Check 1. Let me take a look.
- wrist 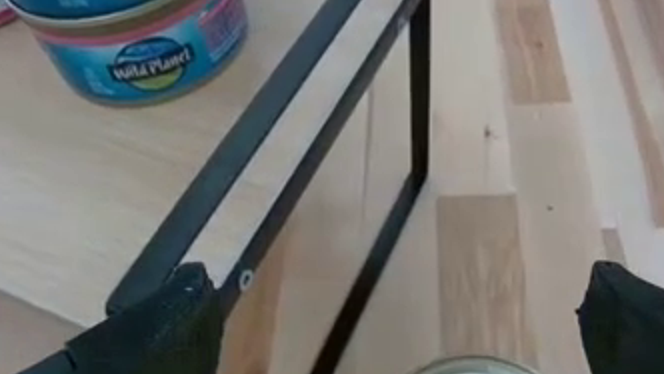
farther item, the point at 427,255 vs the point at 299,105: The point at 427,255
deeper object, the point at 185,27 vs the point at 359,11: The point at 359,11
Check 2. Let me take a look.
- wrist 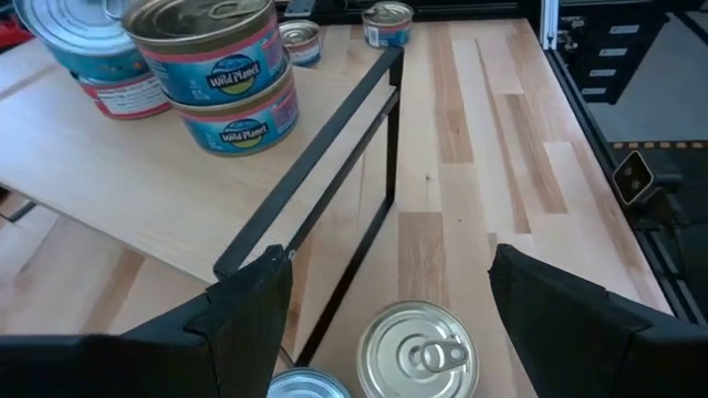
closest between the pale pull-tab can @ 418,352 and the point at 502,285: The point at 502,285
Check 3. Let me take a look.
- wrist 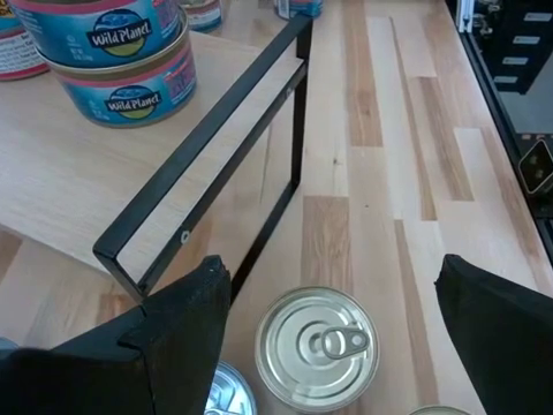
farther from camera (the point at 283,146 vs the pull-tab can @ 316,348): The point at 283,146
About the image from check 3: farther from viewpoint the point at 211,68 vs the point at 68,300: The point at 68,300
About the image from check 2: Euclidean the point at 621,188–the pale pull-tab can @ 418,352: 11 inches
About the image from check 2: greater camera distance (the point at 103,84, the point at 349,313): The point at 349,313
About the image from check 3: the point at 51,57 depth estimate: 8 inches
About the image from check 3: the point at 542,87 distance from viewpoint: 71 inches
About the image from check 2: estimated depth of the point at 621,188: 15 inches
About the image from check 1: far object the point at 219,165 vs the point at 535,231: The point at 535,231
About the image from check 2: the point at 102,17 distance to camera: 10 inches
